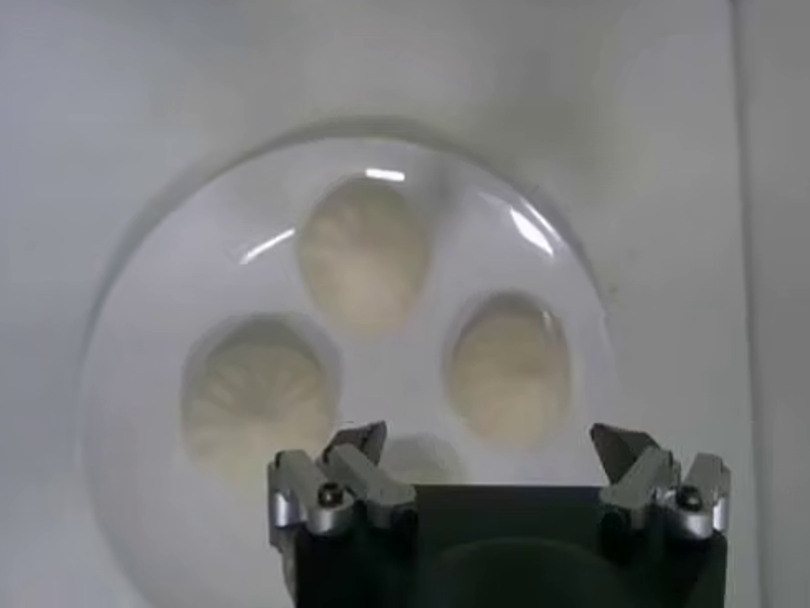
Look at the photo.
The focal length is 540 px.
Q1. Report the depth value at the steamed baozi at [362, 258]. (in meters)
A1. 0.33 meters

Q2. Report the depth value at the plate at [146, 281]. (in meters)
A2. 0.29 meters

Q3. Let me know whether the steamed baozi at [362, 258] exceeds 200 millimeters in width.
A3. no

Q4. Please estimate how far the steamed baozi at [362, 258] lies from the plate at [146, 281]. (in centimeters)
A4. 12 centimeters

